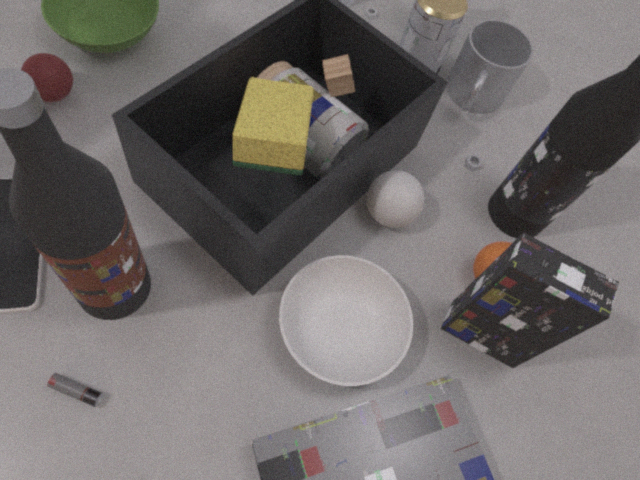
1. Depth estimate for the bowl seen at (101,22), please.
Roughly 72.6 cm from the viewpoint.
2. How far from the camera would you say the sponge seen at (273,126) is?
I'd estimate 51.2 cm.
3. What's the distance to the mug seen at (484,73) from the camera position?
It's roughly 67.8 cm from the lens.
4. Need depth of pixel (139,260) from the camera.
Looks like 50.8 cm.
